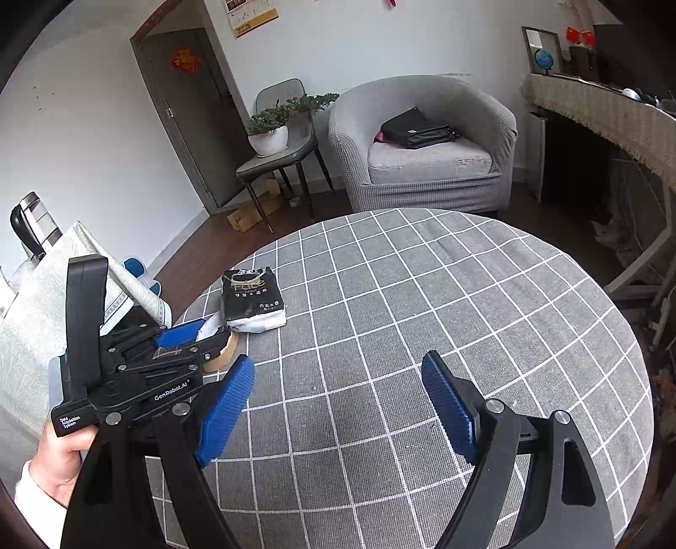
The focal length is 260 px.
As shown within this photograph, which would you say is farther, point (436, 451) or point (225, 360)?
point (225, 360)

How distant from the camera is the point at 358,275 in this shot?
0.815ft

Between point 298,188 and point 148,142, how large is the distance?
1.377 metres

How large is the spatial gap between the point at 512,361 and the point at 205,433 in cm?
18.0

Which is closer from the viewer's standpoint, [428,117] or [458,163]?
[458,163]

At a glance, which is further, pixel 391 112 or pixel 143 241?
pixel 143 241

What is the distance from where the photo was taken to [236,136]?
2263 mm

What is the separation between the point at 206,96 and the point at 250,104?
106.4 centimetres

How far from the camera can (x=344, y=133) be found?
0.773 metres

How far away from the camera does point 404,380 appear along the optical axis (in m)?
0.162

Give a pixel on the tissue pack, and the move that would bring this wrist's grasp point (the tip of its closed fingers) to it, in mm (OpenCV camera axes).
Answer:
(253,300), offset (-76, -23, 95)

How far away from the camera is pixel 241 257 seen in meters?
1.419

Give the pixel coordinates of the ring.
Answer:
(226,348)

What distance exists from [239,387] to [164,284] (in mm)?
1845

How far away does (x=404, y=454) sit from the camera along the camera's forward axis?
0.127 m

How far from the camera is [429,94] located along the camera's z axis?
960 mm

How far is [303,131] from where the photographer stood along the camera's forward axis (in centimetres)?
127.8

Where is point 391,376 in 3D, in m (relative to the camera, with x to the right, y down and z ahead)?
(0.037, 0.062, 0.167)

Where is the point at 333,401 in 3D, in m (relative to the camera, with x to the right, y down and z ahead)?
(-0.003, 0.080, 0.166)
